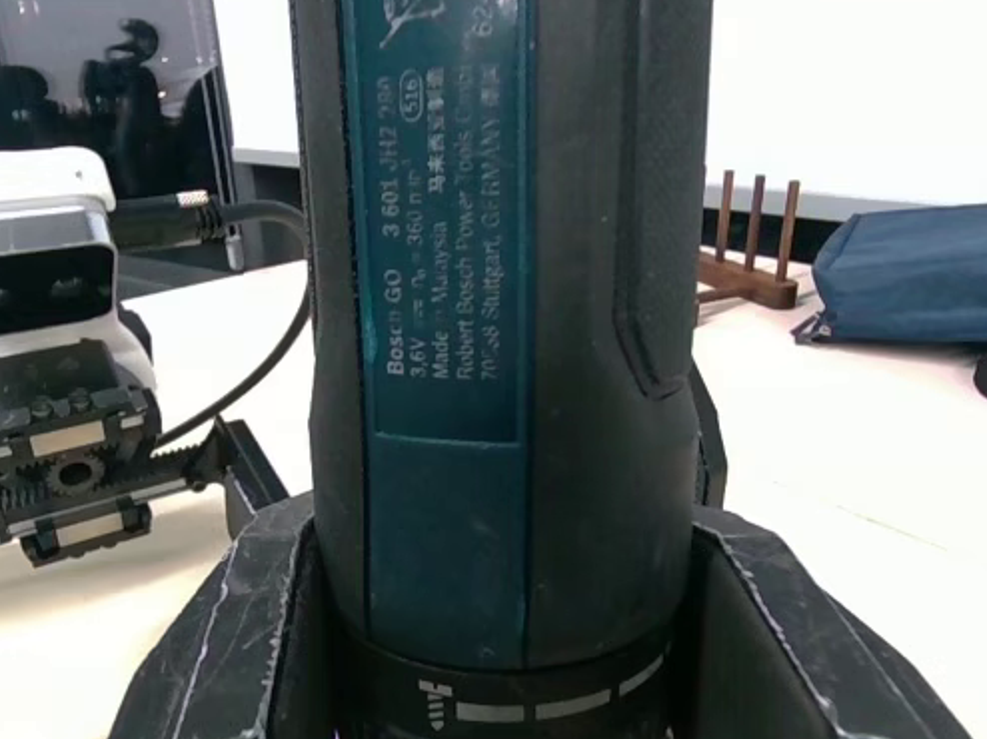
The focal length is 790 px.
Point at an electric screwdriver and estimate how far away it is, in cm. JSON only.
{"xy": [504, 104], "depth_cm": 5.9}
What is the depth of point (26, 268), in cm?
19.4
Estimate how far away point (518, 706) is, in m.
0.070
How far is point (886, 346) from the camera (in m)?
0.532
